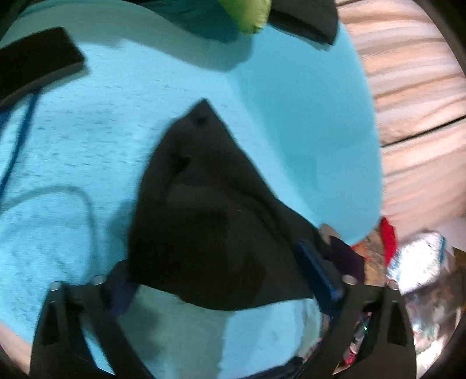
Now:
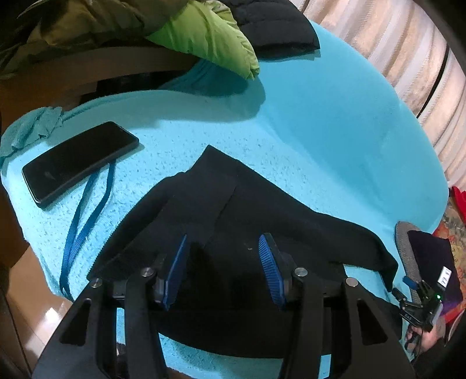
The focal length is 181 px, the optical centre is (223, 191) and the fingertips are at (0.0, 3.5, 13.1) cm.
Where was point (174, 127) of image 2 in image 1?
[138, 54]
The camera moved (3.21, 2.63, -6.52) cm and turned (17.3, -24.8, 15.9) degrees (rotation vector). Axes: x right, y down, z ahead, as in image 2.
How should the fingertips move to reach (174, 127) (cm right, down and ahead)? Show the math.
Same point in image 1: (138, 54)
Lens distortion: too large to triangulate
Depth ≈ 29.6 cm
Right of the camera ≈ -8.7 cm
Down from the camera ≈ -11.3 cm
Offset = (right, down, depth) − fingertips = (-8.7, -11.3, 29.6) − (0.0, 3.5, 13.1) = (-8.7, -14.8, 16.5) cm
Between the fingers? no
